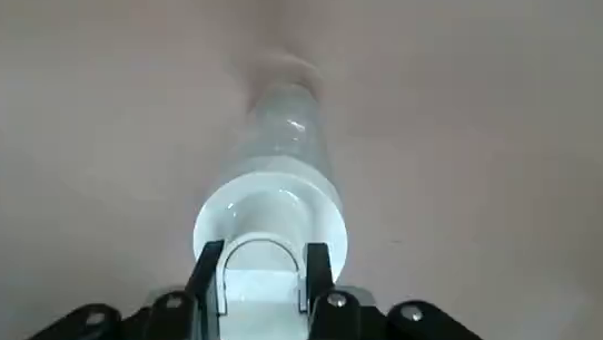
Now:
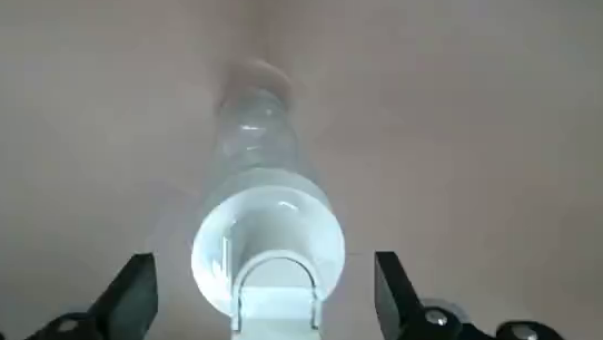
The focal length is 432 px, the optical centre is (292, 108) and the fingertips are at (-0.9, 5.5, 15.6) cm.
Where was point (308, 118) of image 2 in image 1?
[339, 110]
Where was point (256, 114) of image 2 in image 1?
[278, 107]
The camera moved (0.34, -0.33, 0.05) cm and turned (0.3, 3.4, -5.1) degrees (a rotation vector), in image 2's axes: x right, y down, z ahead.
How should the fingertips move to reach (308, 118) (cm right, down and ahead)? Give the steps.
Match in image 1: (339, 110)
Lens distortion: small
Without the rotation = (339, 110) rotated by (-0.3, -3.4, 5.1) degrees = (313, 115)
Shift in x = 313 − 308 = 5 px, too small to triangulate
Estimated depth ≈ 38.9 cm
Right of the camera = (x − centre x) × depth ÷ focal length = (308 − 292) × 38.9 ÷ 432 = 1.4 cm
Down from the camera = (y − centre y) × depth ÷ focal length = (118 − 108) × 38.9 ÷ 432 = 0.9 cm
From the fingertips = (right, down, depth) − fingertips = (1.4, 0.9, 38.9) − (-0.9, 5.5, 15.6) = (2.3, -4.6, 23.3) cm
Would closing now pinch that exact spot? no
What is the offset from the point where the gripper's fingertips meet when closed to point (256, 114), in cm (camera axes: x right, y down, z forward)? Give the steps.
Match in image 1: (278, 107)
Lens distortion: small
Without the rotation = (278, 107) rotated by (-0.3, -3.4, 5.1) degrees = (252, 107)
Shift in y = 107 − 114 = -7 px, too small to triangulate
Estimated depth ≈ 31.2 cm
Right of the camera = (x − centre x) × depth ÷ focal length = (256 − 292) × 31.2 ÷ 432 = -2.6 cm
Down from the camera = (y − centre y) × depth ÷ focal length = (114 − 108) × 31.2 ÷ 432 = 0.4 cm
From the fingertips = (right, down, depth) − fingertips = (-2.6, 0.4, 31.2) − (-0.9, 5.5, 15.6) = (-1.7, -5.1, 15.6) cm
Would closing now pinch that exact spot? no
